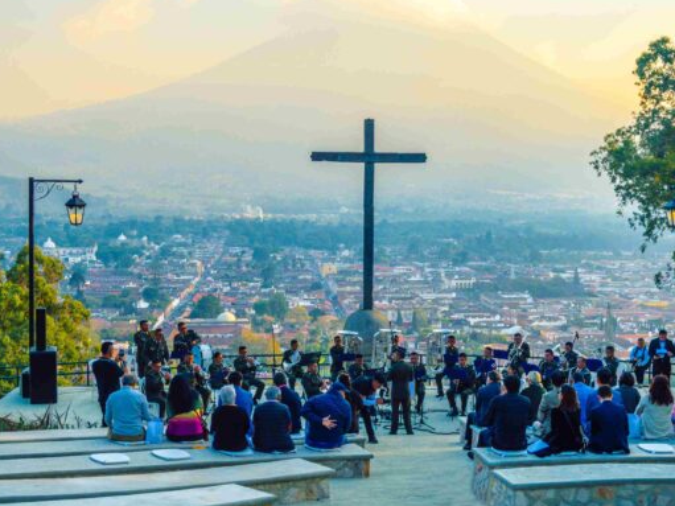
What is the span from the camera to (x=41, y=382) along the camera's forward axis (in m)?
22.4

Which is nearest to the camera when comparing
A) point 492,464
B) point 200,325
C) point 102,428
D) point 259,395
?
point 492,464

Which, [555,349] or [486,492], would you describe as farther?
[555,349]

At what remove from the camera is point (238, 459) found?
15.4 meters

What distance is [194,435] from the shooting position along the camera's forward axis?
16.5 metres

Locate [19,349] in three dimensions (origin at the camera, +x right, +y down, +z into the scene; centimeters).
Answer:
(-1133, 343, 4324)

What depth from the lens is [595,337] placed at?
62788 mm

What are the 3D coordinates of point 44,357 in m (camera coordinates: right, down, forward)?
(-5.40, 1.92, 22.38)

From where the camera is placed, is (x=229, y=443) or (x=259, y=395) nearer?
(x=229, y=443)

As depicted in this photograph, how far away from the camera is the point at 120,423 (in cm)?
1634

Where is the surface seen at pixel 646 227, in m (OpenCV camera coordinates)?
(9.45, -0.77, 36.40)

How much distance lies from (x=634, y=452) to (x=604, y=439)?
1.64ft

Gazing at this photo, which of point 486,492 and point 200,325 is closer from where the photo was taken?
point 486,492

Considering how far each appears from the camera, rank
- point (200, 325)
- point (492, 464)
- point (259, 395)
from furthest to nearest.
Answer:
point (200, 325), point (259, 395), point (492, 464)

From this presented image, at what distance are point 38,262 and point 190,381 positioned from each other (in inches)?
1224

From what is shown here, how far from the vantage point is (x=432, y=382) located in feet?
92.1

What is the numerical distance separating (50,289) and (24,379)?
939 inches

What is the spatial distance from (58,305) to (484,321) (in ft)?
90.7

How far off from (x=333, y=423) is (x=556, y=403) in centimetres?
303

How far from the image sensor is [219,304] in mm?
79766

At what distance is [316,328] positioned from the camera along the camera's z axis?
227 ft

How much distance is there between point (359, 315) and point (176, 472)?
1277 centimetres

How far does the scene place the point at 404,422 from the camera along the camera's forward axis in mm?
21426
